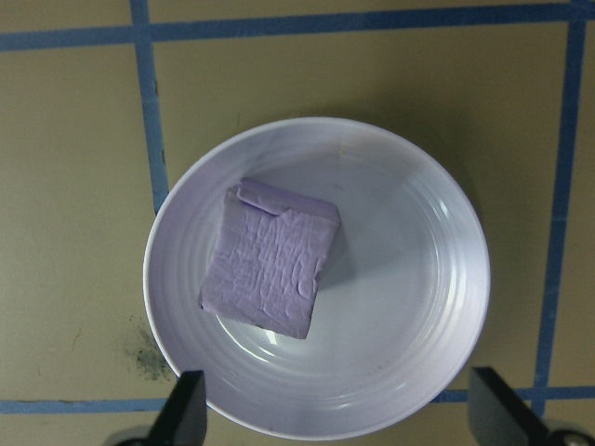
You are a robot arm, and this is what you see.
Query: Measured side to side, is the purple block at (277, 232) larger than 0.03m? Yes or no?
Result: yes
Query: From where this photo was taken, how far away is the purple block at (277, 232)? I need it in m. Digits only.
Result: 0.221
